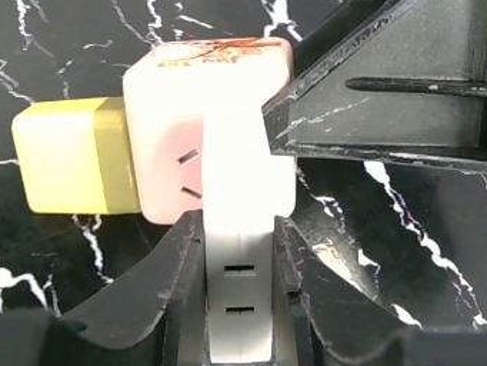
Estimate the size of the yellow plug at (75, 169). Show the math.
Physical span ≈ 4.0 cm
Edges: (65, 101), (82, 213)
Span in pixels = √((82 − 65)² + (213 − 101)²) = 113 px
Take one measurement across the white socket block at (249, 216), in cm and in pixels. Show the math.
Physical span ≈ 7.1 cm
Edges: (249, 105), (249, 362)
Span in pixels = 362 − 105 = 257 px
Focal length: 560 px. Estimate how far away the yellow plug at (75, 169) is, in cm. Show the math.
Distance from the camera = focal length × physical span / span in pixels = 560 × 4.0 / 113 = 19.8 cm
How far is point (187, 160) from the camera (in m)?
0.179
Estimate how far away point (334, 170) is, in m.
0.287
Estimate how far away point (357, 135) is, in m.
0.177
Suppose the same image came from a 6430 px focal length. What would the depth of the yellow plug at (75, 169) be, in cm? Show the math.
Distance from the camera = focal length × physical span / span in pixels = 6430 × 4.0 / 113 = 227.6 cm
